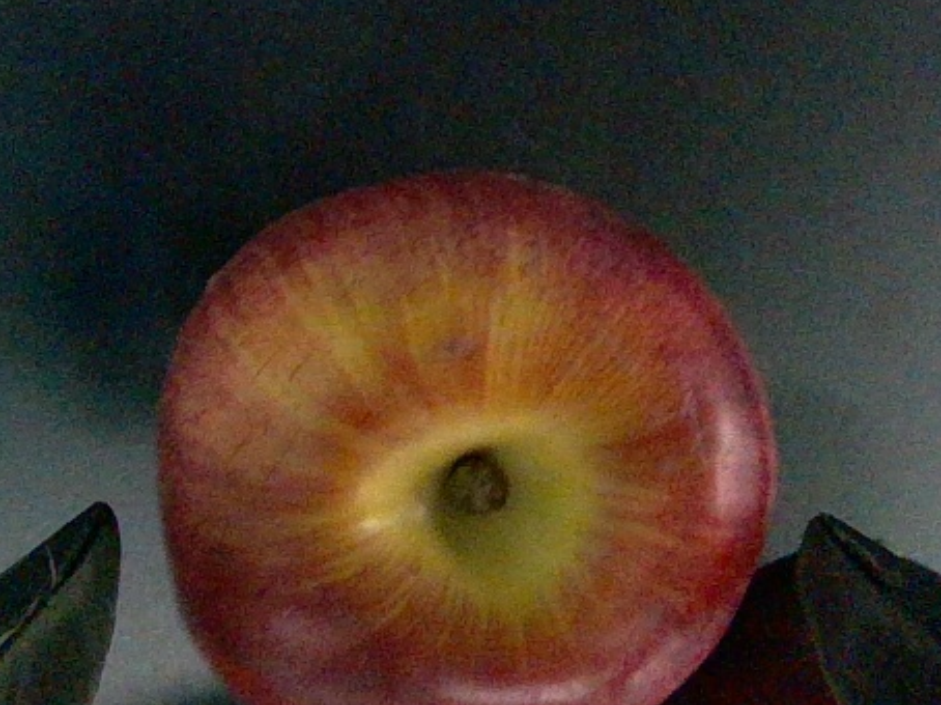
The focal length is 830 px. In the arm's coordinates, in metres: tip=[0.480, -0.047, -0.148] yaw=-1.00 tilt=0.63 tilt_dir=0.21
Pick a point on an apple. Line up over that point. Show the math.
Apple: at (463, 469)
Going straight down, the gripper lands at: (454, 539)
Gap right in the picture: about -0.002 m
Gap up in the picture: about 0.010 m
Picture right, in the arm's axes = (cos(yaw), sin(yaw)) = (cos(-1.00), sin(-1.00)) = (0.540, -0.841)
Picture up, in the arm's axes = (-sin(yaw), cos(yaw)) = (0.841, 0.540)
Move = gap right * picture right + gap up * picture up = -0.002 * (0.540, -0.841) + 0.010 * (0.841, 0.540) = (0.007, 0.007) m
New position = tip + move = (0.480, -0.047) + (0.007, 0.007) = (0.487, -0.040) m
Length of the move = sqrt(0.007^2 + 0.007^2) = 0.010 m
Already lined up (within 0.02 m)? 0.010 < 0.02, so yes
